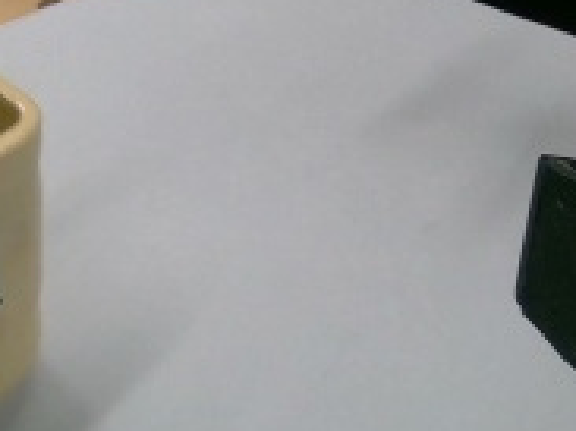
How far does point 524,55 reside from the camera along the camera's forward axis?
0.543 metres

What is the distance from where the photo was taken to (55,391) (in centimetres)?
24.3

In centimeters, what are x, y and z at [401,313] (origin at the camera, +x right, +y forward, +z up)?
(4.9, 31.4, -4.3)

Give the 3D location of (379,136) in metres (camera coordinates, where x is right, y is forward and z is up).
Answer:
(0.053, 0.418, 0.047)

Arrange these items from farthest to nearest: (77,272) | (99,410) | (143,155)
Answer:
(143,155), (77,272), (99,410)

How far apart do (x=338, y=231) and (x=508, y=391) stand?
0.341 ft

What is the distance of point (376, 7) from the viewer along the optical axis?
556 mm

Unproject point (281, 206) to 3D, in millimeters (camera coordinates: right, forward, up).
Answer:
(-4, 351, 5)

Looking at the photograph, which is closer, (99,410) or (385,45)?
(99,410)

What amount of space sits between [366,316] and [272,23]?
27.1 cm

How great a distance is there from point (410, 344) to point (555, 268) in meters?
0.210

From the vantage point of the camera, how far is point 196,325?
0.281 m

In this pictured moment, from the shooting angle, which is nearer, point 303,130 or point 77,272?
point 77,272

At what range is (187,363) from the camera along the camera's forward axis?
267 mm

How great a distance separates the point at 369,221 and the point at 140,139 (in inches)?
5.10

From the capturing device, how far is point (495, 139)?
0.443 m

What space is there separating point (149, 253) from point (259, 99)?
0.504 feet

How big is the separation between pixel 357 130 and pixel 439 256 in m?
0.105

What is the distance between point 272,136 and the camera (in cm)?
39.5

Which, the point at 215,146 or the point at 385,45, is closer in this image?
the point at 215,146

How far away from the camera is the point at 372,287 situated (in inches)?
12.69

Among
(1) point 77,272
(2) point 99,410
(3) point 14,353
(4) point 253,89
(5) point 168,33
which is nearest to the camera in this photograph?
(3) point 14,353

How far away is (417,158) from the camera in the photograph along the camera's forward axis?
410mm
